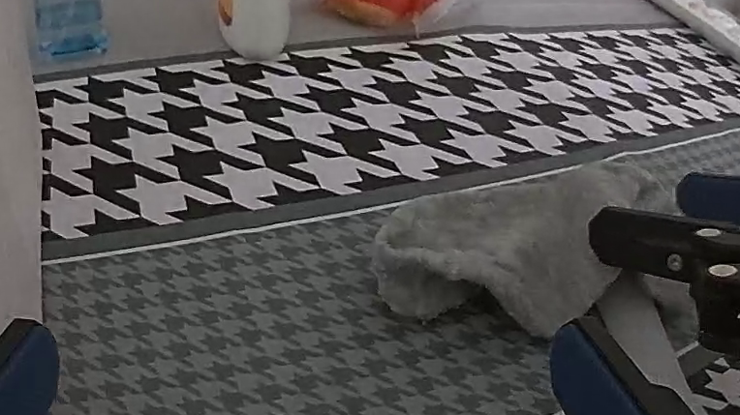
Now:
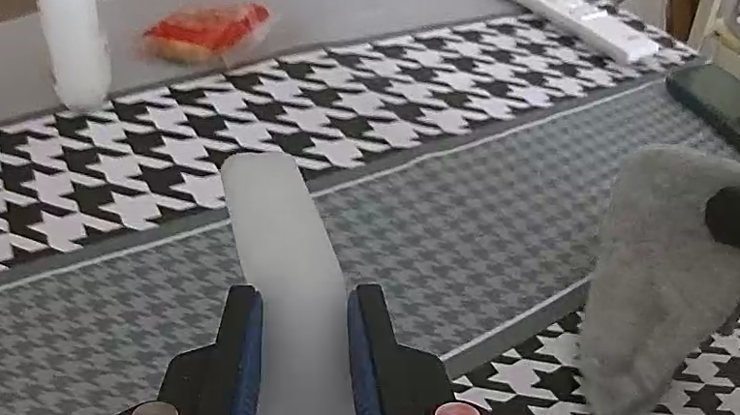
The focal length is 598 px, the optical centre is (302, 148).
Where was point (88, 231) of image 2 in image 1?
[279, 189]
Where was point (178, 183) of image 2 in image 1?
[377, 149]
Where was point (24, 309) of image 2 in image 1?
[206, 270]
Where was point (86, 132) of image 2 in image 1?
[263, 81]
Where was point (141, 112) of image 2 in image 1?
[323, 69]
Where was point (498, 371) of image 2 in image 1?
[712, 379]
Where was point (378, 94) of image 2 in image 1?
[565, 84]
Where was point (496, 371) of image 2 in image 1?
[711, 379]
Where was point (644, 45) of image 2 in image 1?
out of view
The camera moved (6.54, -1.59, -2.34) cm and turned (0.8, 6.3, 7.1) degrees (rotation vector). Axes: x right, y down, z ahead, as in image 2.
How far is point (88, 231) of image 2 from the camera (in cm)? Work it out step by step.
Match in image 1: (279, 189)
Lens distortion: too large to triangulate
Estimated depth ≈ 25.9 cm
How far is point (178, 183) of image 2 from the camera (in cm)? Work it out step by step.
Match in image 1: (377, 149)
Lens distortion: small
With the camera's turn undone = (377, 149) rotated by (-0.8, -6.3, -7.1) degrees = (311, 152)
Parallax in x = 311 - 178 = 133 px
Pixels from centre = 311 - 302 = 9 px
Depth = (focal length × move right - pixels from centre × move ahead) / parallax = (598 × 6.54 - 9 × (-2.34)) / 133 = (3910.92 - (-21.06)) / 133 = 3931.98 / 133 = 29.6 cm
